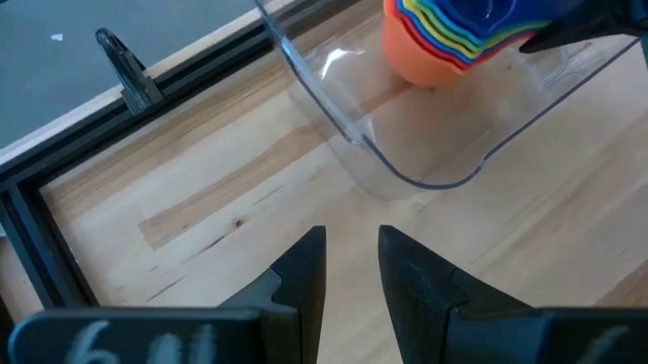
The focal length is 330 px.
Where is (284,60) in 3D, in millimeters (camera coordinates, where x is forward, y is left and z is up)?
(286, 37, 109)

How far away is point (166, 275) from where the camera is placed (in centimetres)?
24.7

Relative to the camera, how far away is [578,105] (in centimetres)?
28.6

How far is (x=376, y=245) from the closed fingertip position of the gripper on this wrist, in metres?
0.152

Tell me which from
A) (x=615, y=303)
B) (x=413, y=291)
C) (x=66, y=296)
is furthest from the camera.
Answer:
(x=615, y=303)

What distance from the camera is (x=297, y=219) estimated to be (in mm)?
258

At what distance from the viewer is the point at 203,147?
268 millimetres

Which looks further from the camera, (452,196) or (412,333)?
(452,196)

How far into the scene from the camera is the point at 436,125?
0.278 metres

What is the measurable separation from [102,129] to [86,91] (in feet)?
0.154

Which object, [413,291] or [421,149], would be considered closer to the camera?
[413,291]

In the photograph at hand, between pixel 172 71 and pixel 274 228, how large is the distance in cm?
15.1

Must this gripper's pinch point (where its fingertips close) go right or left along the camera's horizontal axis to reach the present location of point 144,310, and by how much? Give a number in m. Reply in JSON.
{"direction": "left", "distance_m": 0.030}

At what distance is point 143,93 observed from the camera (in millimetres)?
250

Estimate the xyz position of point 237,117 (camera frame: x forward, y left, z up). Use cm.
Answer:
(27.4, 7.4, 5.6)

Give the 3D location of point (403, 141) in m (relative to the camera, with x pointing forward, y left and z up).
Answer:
(0.274, -0.065, 0.037)

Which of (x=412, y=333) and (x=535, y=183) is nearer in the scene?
(x=412, y=333)

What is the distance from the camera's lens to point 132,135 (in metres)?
0.268

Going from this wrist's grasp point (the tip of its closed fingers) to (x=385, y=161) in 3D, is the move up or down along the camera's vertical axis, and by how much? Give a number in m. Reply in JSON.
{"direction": "up", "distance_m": 0.038}

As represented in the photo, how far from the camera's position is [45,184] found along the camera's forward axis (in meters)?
0.256

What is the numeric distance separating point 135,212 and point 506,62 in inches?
13.44

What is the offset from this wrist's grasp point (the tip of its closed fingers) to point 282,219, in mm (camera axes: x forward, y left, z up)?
(148, 44, -8)

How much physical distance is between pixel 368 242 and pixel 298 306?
0.203 metres

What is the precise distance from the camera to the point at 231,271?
0.816 feet

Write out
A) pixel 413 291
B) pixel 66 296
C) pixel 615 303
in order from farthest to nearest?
pixel 615 303, pixel 66 296, pixel 413 291

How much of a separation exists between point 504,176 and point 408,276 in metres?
0.232

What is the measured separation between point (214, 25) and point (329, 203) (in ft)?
0.619
